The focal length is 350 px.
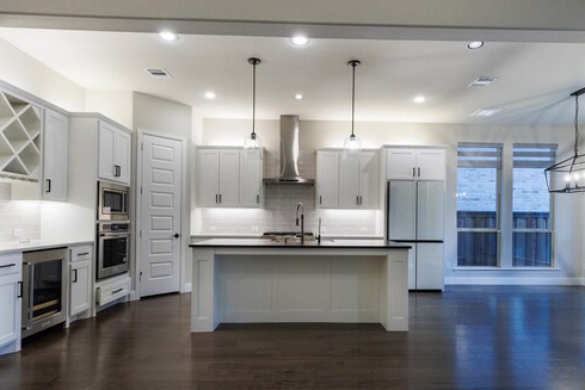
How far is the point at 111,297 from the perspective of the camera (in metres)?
4.64

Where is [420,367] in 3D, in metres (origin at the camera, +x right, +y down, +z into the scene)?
(1.05, 1.41, 2.70)

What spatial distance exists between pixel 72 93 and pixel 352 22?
4333mm

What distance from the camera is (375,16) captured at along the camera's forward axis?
8.71 feet

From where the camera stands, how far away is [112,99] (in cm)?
548

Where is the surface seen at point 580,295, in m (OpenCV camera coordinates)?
(4.77, 1.66, 5.41)

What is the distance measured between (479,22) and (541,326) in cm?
337

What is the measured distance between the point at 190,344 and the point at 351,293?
1.78 m

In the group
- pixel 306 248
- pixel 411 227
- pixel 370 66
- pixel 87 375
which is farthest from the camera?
pixel 411 227

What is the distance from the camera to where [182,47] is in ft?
13.1

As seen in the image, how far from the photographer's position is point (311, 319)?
3900mm

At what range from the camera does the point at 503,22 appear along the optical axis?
263 cm

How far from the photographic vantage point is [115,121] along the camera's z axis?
5258mm

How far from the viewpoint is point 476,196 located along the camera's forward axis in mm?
6659

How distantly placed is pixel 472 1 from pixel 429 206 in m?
3.85

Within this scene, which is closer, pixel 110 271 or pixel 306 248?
pixel 306 248

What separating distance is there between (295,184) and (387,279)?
10.7 feet

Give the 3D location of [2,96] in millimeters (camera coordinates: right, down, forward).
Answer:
(-2731, -928, 3516)

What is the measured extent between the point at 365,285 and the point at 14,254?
133 inches

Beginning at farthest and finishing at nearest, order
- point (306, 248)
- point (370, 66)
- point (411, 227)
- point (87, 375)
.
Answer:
point (411, 227) → point (370, 66) → point (306, 248) → point (87, 375)

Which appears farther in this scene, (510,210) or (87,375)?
(510,210)

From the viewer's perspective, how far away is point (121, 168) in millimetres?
5022
